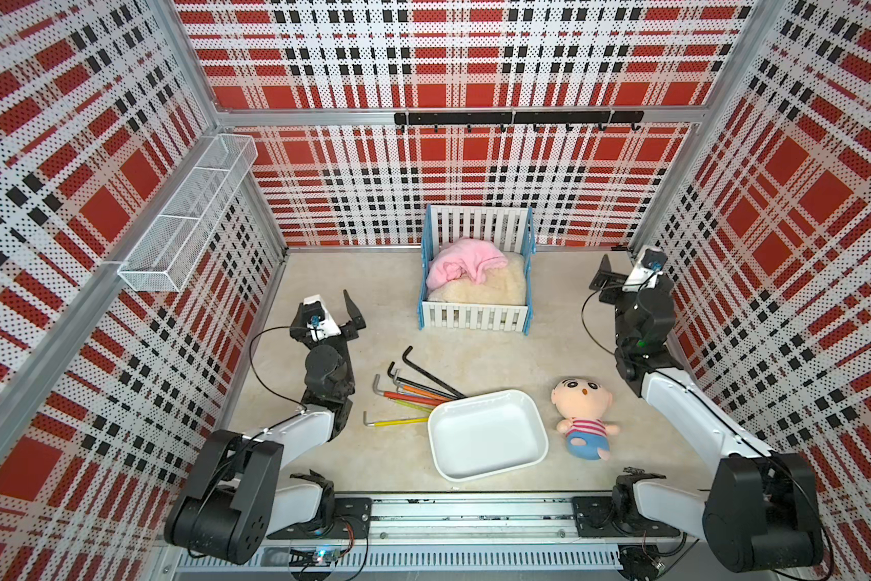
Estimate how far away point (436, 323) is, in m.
1.033
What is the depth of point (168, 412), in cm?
76.9
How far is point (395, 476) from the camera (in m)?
0.809
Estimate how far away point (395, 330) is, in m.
1.059
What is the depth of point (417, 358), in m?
0.983
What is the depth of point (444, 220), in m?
1.080
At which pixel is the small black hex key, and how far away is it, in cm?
(391, 365), 96.7 cm
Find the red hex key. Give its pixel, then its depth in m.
(377, 378), 0.942 m
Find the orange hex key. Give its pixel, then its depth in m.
(394, 379), 0.932 m
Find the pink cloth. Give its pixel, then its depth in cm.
(469, 259), 98.6 cm
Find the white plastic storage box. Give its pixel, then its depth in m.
(493, 433), 0.855 m
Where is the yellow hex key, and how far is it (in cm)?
(410, 420), 87.5 cm
